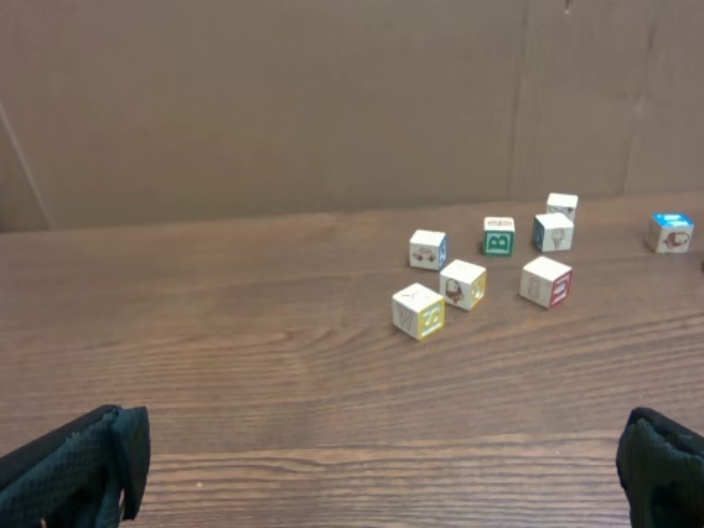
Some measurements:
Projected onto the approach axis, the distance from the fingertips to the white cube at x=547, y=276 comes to 11.3 inches.
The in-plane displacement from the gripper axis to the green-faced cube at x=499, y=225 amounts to 5.4 inches right and 4.2 inches down.
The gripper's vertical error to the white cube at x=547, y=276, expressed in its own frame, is 4.4 inches down.
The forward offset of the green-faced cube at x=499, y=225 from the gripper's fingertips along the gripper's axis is 15.4 inches.
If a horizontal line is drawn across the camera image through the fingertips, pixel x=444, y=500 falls below it.
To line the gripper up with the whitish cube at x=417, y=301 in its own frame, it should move 1.6 inches right and 4.8 inches down.
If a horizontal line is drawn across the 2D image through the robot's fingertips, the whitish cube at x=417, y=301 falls above it.
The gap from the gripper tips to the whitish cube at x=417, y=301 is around 11.4 inches.
